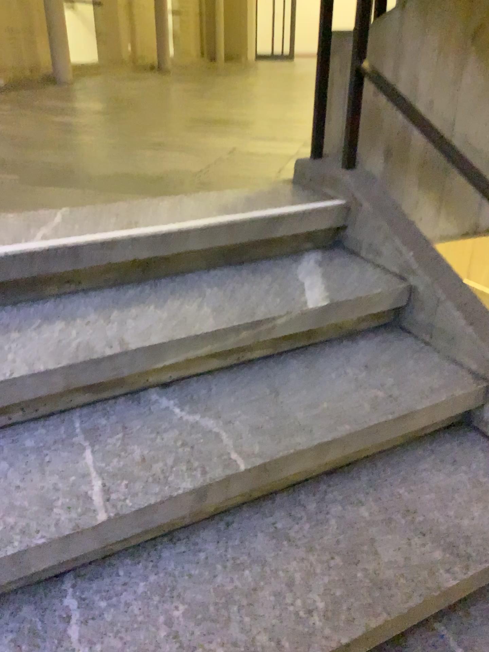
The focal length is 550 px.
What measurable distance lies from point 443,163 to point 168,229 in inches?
34.2

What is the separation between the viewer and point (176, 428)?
1236 millimetres

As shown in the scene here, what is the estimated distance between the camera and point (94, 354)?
1232mm

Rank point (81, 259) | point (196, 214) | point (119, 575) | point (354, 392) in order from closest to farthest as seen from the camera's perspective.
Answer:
point (119, 575) < point (354, 392) < point (81, 259) < point (196, 214)

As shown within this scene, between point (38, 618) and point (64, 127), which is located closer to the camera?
point (38, 618)

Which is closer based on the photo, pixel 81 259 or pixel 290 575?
pixel 290 575

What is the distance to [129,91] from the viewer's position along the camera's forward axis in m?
4.73

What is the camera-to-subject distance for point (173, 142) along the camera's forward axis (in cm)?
277

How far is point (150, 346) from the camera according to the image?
4.23ft

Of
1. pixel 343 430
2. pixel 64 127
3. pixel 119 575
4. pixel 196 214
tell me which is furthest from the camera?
pixel 64 127

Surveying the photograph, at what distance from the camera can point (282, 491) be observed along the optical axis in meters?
1.27

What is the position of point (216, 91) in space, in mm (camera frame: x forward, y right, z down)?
(4703, -232, -1959)

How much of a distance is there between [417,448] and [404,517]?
0.79 ft

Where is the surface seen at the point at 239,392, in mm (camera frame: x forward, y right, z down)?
(1361, -10, 183)

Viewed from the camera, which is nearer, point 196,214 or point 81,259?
point 81,259

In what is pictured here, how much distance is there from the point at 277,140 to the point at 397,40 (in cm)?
112

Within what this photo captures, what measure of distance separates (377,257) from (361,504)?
2.58 ft

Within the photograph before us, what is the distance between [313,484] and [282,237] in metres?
0.82

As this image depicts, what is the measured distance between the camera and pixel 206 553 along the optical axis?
3.67 ft

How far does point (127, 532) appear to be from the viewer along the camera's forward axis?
1065 millimetres

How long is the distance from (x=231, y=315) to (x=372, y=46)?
3.69 feet

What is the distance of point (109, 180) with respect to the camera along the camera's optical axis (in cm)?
203

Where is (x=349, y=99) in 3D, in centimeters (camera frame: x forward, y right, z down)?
(201, 39, -81)
